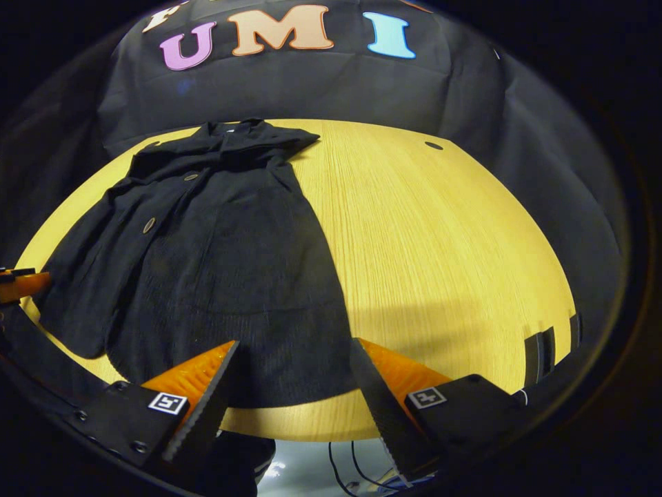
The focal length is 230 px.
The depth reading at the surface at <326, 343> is 15.2 cm.
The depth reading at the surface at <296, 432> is 10.1 cm.
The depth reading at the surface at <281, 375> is 12.9 cm.
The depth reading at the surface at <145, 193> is 25.4 cm.
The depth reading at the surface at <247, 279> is 18.1 cm.
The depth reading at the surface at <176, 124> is 69.0 cm.
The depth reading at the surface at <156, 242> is 18.9 cm.
